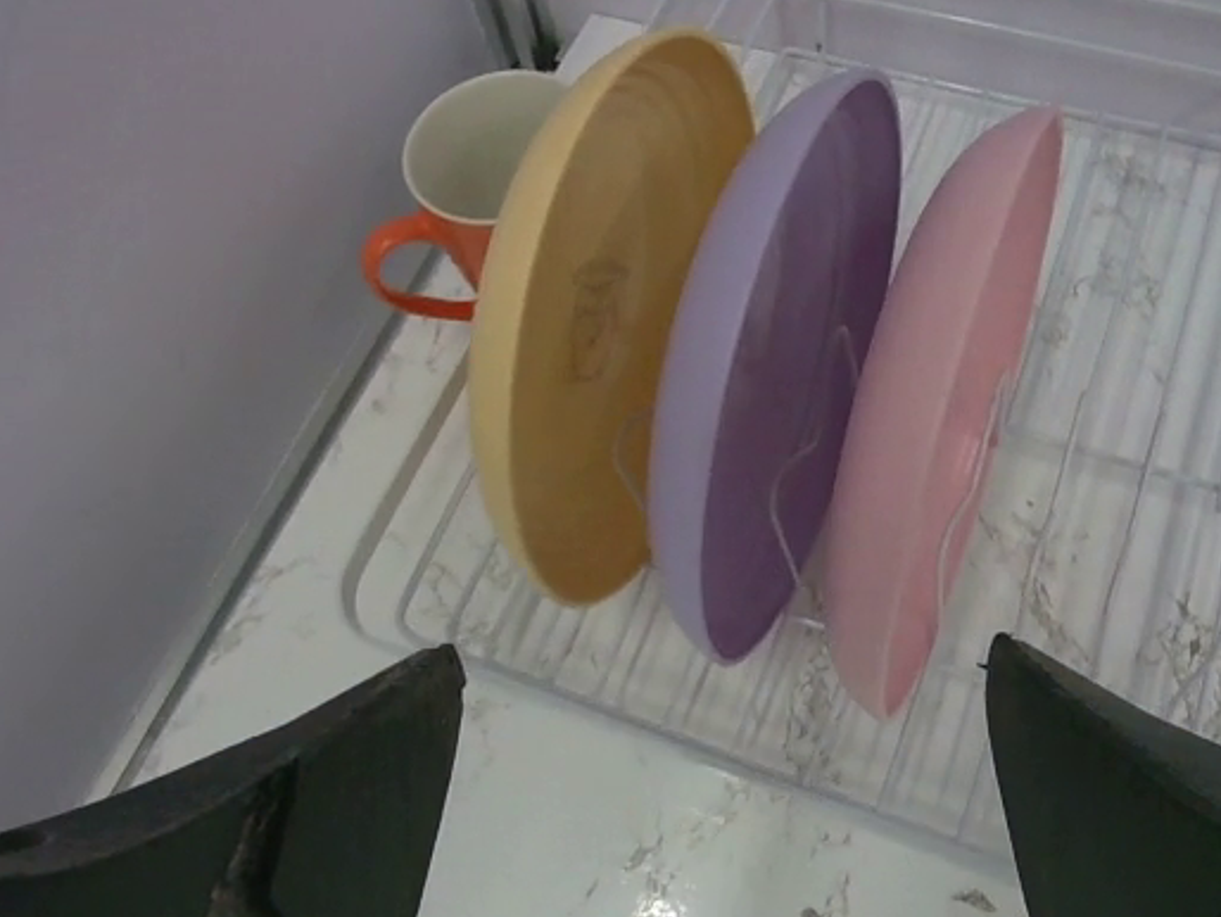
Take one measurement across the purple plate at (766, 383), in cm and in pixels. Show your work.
Real size ~ 16.5 cm
Edges: (689, 639), (844, 73)
Size in the image = sqrt((844 - 689)**2 + (639 - 73)**2) = 587 px
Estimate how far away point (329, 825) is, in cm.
9.9
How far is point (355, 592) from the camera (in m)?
0.421
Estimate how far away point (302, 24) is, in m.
0.417
